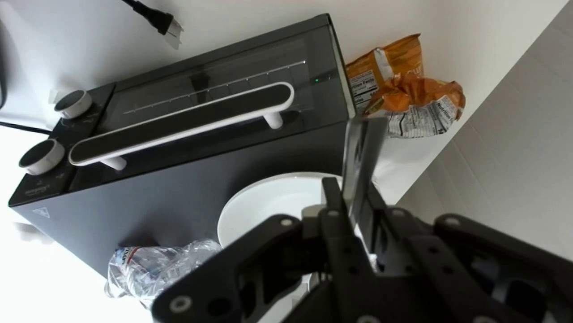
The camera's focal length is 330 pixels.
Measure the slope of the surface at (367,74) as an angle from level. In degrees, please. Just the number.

38

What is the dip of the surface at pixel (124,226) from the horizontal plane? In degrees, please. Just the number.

2

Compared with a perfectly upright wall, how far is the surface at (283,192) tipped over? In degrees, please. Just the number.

85

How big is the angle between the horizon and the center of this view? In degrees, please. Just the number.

48

